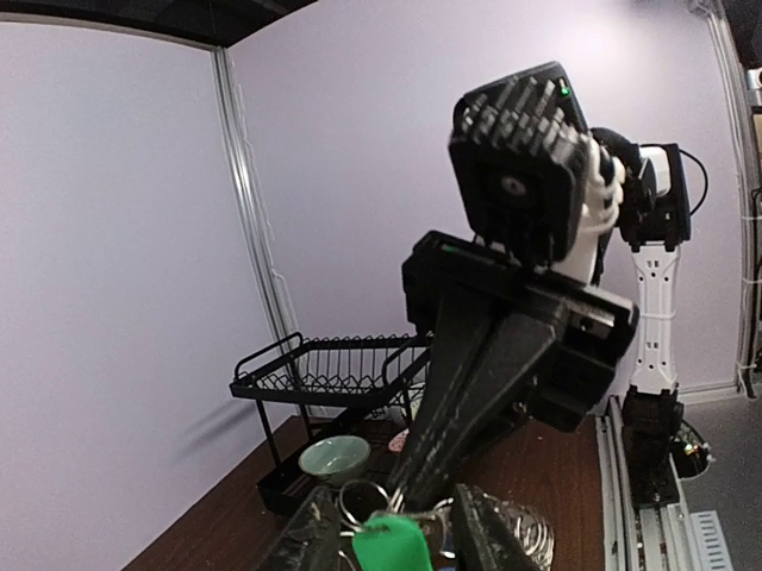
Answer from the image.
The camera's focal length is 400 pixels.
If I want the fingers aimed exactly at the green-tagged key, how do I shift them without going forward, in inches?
0.1 inches to the left, 0.8 inches down.
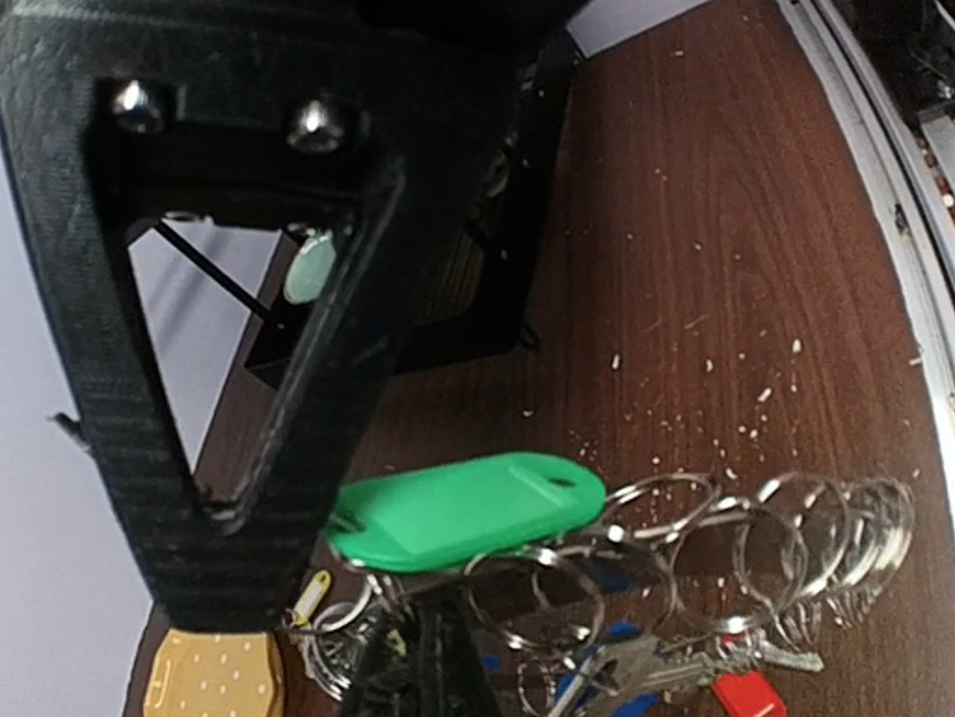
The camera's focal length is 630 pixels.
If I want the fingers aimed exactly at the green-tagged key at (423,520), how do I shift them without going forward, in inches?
0.0 inches to the right, 0.7 inches up.
